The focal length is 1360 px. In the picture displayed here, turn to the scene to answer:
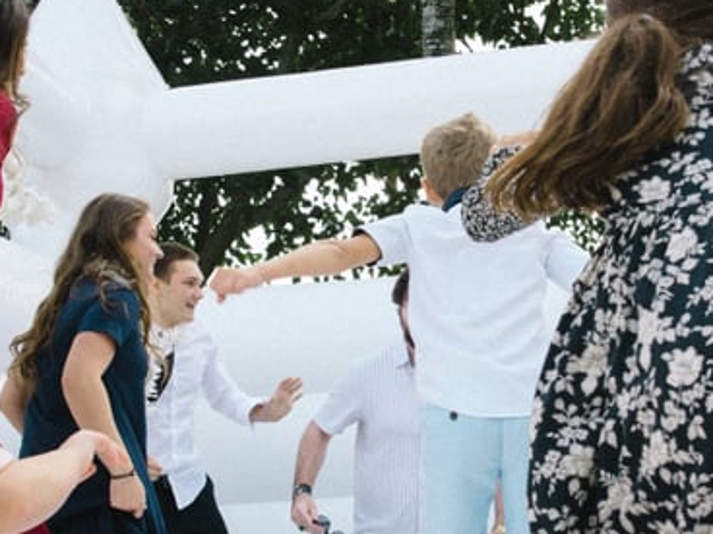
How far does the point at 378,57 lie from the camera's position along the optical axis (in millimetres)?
13772

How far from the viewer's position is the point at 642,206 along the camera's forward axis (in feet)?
5.79

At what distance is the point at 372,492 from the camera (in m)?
3.82

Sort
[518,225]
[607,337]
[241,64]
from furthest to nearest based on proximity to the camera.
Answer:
[241,64], [518,225], [607,337]

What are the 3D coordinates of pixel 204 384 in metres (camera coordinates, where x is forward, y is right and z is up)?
(4.25, -0.47, -0.37)

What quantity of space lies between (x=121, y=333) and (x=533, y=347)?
2.94 ft

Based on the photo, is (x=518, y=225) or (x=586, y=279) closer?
(x=586, y=279)

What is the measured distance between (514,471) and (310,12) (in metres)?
11.1

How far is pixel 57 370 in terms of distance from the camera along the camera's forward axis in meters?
2.95

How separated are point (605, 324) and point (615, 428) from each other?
148mm

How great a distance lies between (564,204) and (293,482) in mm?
2815

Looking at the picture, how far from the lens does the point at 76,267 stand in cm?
308

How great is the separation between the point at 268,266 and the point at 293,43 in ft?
35.4

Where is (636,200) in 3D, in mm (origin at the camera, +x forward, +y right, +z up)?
(1773, 368, 88)

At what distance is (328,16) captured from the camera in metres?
13.4

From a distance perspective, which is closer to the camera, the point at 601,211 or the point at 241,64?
the point at 601,211

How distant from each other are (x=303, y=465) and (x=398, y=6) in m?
10.0

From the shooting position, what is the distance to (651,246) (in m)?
1.72

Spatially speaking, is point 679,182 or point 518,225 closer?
point 679,182

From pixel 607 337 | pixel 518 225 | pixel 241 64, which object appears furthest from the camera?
pixel 241 64

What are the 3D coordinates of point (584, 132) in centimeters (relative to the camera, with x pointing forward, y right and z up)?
(177, 30, 18)

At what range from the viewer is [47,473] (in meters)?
1.69

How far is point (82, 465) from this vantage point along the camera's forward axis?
172 cm
